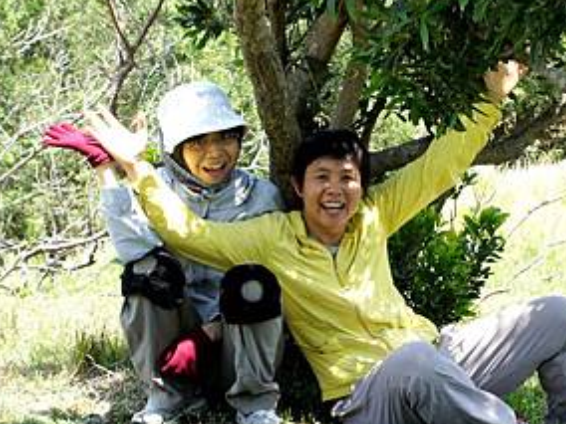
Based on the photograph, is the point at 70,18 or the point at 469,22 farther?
the point at 70,18

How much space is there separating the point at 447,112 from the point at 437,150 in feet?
3.59

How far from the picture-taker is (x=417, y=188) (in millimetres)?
4281

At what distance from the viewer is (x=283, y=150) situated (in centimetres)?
441

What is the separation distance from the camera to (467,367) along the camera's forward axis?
422 cm

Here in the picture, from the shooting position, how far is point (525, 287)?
8098mm

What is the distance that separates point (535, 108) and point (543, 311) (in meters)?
1.12

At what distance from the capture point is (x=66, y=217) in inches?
543

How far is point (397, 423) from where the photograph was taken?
13.1 ft

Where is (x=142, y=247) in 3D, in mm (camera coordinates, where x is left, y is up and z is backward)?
(462, -119, -4138)

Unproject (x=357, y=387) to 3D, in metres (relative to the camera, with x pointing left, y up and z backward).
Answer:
(-0.25, -0.58, -4.07)

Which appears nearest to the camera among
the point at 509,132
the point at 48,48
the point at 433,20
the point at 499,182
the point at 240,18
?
the point at 433,20

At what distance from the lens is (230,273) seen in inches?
157

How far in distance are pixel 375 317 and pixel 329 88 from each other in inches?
48.3

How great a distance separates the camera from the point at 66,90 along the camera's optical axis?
1409cm

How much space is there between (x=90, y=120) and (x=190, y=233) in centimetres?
51

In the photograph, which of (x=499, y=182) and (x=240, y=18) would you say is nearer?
(x=240, y=18)

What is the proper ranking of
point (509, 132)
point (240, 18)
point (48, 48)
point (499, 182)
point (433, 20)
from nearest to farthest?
1. point (433, 20)
2. point (240, 18)
3. point (509, 132)
4. point (499, 182)
5. point (48, 48)

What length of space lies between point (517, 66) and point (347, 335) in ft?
3.46

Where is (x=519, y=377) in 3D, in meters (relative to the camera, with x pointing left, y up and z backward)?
(-0.80, -0.56, -4.16)

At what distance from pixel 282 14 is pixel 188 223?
1.01 metres

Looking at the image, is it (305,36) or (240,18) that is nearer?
(240,18)

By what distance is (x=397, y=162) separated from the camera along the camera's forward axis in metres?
4.61
